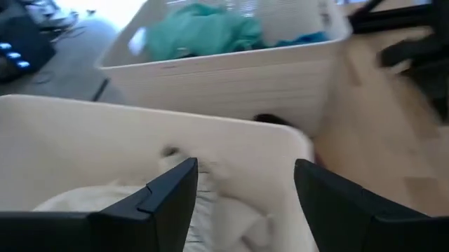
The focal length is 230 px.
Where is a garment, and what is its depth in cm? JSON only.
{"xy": [201, 31], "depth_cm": 44.9}
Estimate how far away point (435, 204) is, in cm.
33.0
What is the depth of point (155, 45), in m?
0.467
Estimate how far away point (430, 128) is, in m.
0.403
